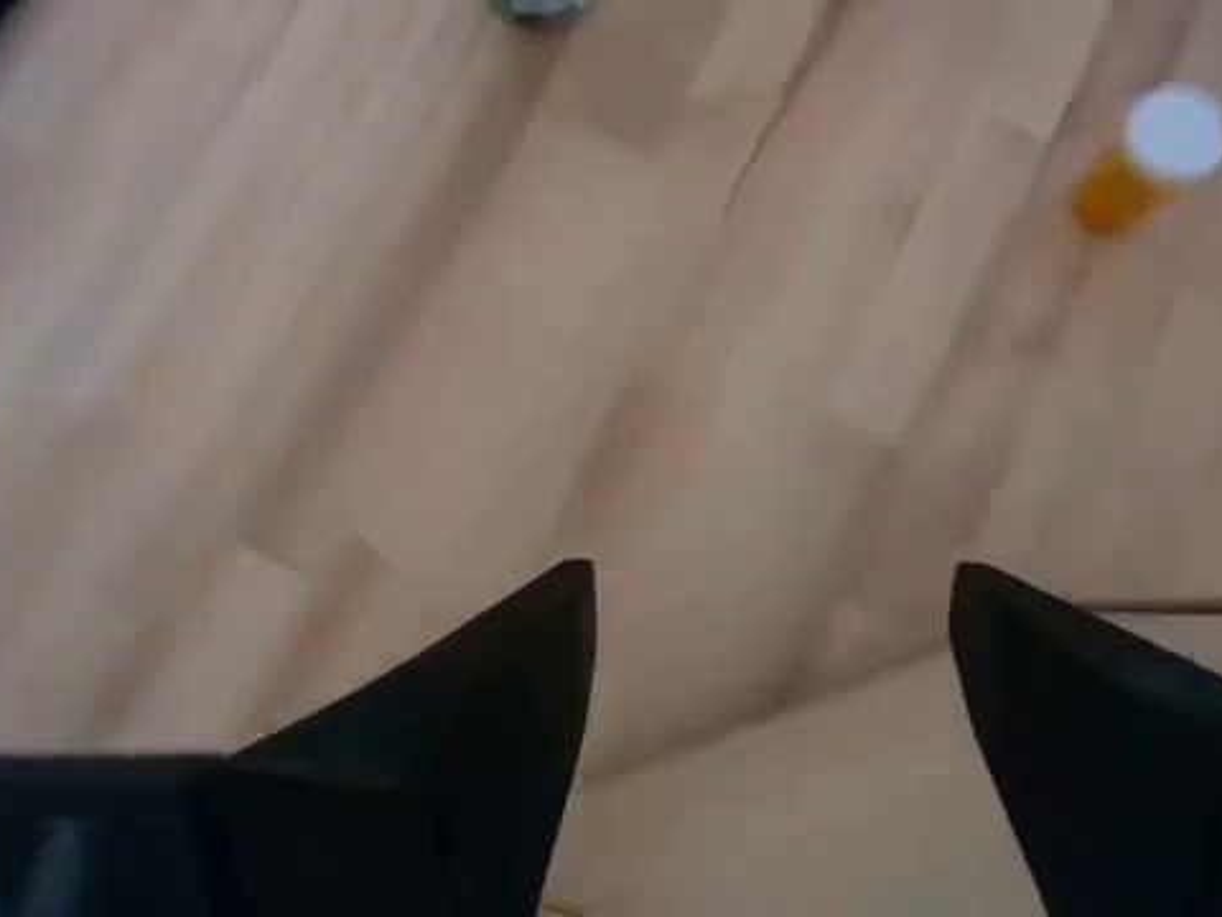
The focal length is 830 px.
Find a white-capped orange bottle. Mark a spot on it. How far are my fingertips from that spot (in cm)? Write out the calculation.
Where the fingertips would meet: pixel (787, 610), depth ≈ 11.0 cm
White-capped orange bottle: pixel (1172, 149), depth ≈ 36.7 cm
Forward = object depth − fingertip depth = 36.7 − 11.0 = 25.7 cm
Right of the fingertips ≈ 19.7 cm
Down from the fingertips ≈ -16.1 cm
Straight-line distance = √(forward² + right² + down²) = √(25.7² + 19.7² + (-16.1)²) = 36.2 cm
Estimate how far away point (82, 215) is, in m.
0.417
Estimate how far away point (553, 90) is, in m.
0.436
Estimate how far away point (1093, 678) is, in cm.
7.5
